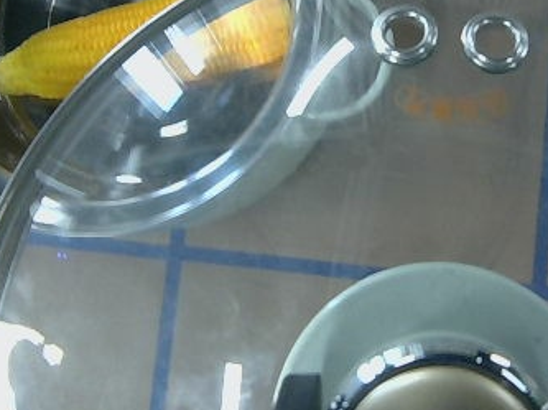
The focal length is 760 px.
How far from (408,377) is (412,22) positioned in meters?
0.11

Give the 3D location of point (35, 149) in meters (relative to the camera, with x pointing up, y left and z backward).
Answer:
(0.016, 0.065, -0.220)

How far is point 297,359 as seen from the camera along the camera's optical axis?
161 millimetres

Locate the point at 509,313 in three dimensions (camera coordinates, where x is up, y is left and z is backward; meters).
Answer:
(-0.023, -0.048, -0.155)

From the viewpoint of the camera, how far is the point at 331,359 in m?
0.16

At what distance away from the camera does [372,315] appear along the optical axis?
159 mm

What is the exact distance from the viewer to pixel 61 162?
22.3cm

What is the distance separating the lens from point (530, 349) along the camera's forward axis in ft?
0.50

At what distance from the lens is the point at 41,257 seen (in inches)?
8.95

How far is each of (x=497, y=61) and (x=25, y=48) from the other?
0.32m

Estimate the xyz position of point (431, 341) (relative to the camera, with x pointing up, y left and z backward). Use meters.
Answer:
(-0.026, -0.030, -0.144)

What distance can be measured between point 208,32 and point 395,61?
5.5 centimetres

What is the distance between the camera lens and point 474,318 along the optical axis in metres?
0.15

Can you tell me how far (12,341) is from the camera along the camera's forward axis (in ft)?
0.73

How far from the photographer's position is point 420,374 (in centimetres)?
13.6
